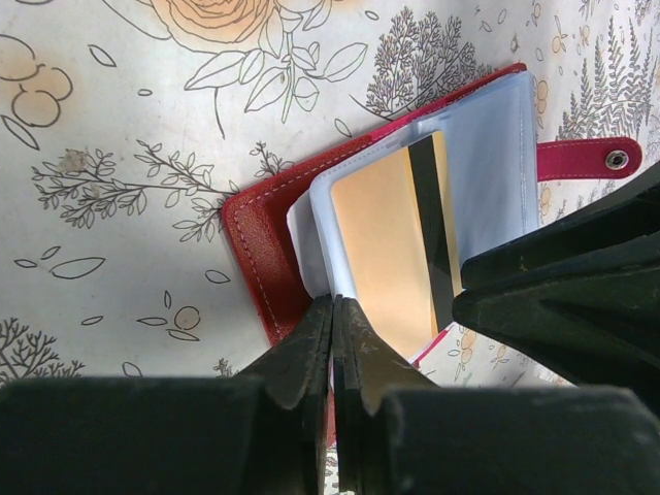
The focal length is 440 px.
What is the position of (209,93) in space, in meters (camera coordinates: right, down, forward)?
(-0.031, -0.040, 0.116)

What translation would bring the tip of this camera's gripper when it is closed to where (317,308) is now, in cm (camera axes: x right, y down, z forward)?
(-0.5, -0.3, -2.2)

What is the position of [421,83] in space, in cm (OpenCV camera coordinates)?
(3.4, -6.1, 16.5)

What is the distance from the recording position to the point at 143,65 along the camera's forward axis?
105 mm

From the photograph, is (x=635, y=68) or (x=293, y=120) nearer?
(x=293, y=120)

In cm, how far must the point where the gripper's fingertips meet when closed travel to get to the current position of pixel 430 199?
5.7

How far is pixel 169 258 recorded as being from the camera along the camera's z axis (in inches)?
4.67

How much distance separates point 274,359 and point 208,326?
48 millimetres

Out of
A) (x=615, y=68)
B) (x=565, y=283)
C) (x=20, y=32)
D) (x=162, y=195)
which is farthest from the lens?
(x=615, y=68)

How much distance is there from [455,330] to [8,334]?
0.181m

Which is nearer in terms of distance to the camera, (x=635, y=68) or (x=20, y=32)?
(x=20, y=32)

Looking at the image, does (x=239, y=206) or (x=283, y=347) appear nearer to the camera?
(x=283, y=347)

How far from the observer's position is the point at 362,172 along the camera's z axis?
14.7 cm

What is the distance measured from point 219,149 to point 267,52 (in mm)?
30

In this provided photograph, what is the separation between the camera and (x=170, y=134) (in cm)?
11.2

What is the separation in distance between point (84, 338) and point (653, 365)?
0.175 m

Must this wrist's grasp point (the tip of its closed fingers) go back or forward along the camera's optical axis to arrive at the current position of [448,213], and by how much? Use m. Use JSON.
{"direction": "forward", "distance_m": 0.029}

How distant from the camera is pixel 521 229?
219 millimetres

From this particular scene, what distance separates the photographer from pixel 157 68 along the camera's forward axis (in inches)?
4.19

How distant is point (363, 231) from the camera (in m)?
0.152

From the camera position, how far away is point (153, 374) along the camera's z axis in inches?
4.84

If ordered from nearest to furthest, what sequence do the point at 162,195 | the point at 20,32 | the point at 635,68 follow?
the point at 20,32, the point at 162,195, the point at 635,68

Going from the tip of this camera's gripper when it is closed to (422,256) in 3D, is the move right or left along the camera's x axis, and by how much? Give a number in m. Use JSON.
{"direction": "right", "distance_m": 0.034}

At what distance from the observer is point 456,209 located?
18.2 cm

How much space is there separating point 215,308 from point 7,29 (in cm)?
8.0

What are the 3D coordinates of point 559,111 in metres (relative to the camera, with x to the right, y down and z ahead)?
(0.126, -0.074, 0.238)

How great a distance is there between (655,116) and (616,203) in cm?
25.3
